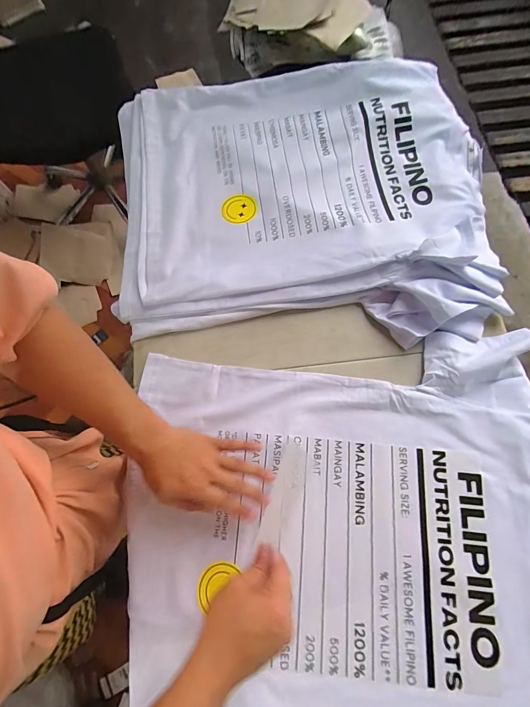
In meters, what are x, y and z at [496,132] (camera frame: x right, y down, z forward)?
(1.229, -1.170, 1.752)

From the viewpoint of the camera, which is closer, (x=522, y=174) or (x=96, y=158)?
(x=96, y=158)

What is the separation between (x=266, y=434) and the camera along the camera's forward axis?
479 mm

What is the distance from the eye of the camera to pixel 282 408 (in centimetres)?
49.8

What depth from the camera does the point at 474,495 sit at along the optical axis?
0.459 meters

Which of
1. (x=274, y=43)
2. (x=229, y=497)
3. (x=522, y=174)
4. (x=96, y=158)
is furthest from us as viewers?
(x=522, y=174)

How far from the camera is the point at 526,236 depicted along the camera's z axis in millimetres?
1550

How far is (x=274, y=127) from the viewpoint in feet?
2.177

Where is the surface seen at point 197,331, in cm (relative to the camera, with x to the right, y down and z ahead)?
(-11.1, -3.6, 54.1)

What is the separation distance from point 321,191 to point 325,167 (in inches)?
2.22

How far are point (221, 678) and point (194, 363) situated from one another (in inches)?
14.23

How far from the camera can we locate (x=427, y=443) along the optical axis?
0.480 meters

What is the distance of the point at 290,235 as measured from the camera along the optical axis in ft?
1.906

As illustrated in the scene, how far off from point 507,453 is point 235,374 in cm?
41.0

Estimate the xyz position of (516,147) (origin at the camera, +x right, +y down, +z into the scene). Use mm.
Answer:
(1282, -1051, 1684)

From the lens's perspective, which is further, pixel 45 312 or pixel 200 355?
pixel 200 355

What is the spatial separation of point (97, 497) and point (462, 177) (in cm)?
79.6

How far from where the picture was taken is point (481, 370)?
48.5 centimetres

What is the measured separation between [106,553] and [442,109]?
3.165 ft

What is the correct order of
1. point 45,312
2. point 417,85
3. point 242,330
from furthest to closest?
point 417,85 → point 242,330 → point 45,312

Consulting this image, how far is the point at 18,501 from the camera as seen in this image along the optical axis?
27.7 centimetres

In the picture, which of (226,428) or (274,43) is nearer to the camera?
(226,428)

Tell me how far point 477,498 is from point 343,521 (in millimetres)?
191
